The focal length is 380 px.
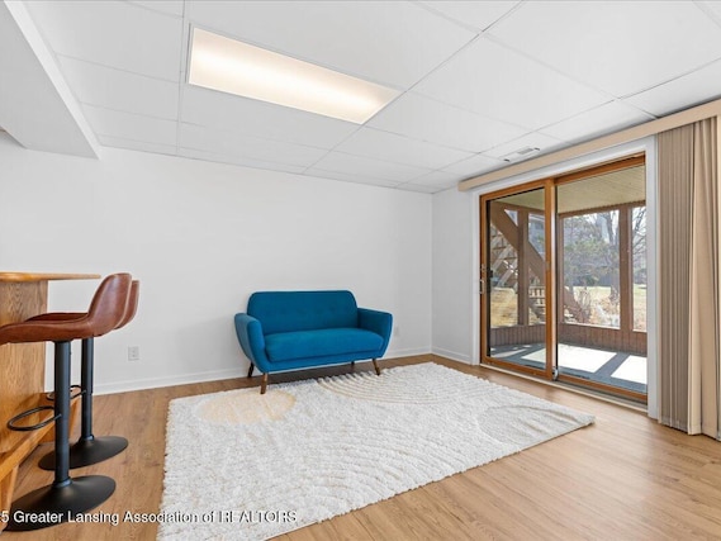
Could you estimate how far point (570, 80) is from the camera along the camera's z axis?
2.25 m

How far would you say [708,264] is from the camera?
2.43 meters

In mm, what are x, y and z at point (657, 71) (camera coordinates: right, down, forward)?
(1740, -1165, 2130)

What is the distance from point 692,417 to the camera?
2429 mm

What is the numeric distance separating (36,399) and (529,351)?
4.17 meters

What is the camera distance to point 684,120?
2.51 m

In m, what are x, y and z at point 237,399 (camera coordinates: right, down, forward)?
(-1.03, 1.09, 3.22)

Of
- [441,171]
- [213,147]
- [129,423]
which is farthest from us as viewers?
[441,171]

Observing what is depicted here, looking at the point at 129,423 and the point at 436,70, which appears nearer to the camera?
the point at 436,70

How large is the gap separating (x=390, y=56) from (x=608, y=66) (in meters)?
1.25

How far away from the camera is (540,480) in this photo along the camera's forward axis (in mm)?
1913

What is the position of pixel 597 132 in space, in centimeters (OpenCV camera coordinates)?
(196, -114, 303)

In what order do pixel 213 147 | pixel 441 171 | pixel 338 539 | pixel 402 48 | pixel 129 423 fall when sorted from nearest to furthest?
pixel 338 539 → pixel 402 48 → pixel 129 423 → pixel 213 147 → pixel 441 171

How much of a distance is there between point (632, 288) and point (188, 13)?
373 centimetres

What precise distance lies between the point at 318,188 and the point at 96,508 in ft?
11.5

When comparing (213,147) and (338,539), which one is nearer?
(338,539)

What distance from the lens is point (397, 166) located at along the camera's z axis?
4.04 metres

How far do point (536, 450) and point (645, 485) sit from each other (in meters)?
0.55

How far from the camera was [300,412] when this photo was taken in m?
2.89

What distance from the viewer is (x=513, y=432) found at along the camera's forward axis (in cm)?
247

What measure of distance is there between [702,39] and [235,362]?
4.31m

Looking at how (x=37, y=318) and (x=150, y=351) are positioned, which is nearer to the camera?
(x=37, y=318)

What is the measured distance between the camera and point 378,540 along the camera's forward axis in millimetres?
1508
